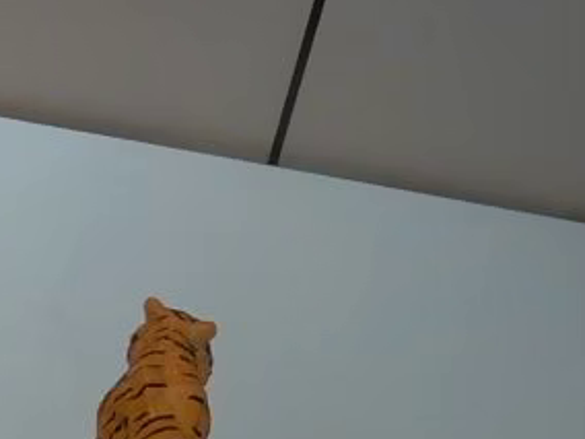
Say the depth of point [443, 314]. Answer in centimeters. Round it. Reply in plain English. Relative to the camera, point [443, 314] sits at a depth of 31 centimeters.
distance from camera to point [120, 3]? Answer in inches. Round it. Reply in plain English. From where the picture was taken, point [120, 3] is about 13 inches away.
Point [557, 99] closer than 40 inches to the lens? yes
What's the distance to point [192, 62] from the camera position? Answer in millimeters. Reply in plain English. The distance between the lens and point [192, 62] is 340 millimeters.
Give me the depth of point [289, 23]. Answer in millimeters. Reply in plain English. The estimated depth of point [289, 23] from the camera is 333 millimeters.
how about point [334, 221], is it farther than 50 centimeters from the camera no
